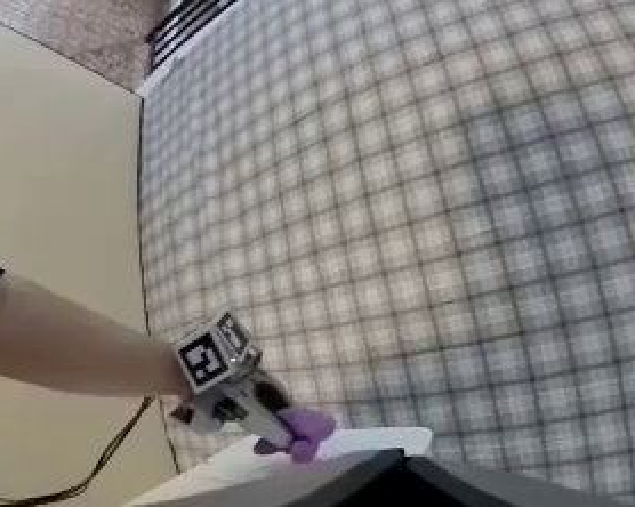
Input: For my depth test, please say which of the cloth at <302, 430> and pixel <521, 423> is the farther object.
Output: That would be pixel <521, 423>.
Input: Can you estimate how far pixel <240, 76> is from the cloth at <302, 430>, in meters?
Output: It comes to 0.987 m.
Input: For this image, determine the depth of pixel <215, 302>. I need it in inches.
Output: It's about 38.6 in away.
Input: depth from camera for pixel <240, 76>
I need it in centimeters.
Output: It's 101.7 cm away.
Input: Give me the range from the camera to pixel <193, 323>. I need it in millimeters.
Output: Pixel <193, 323> sits about 1057 mm away.
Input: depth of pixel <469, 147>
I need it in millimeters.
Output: I'd estimate 593 mm.
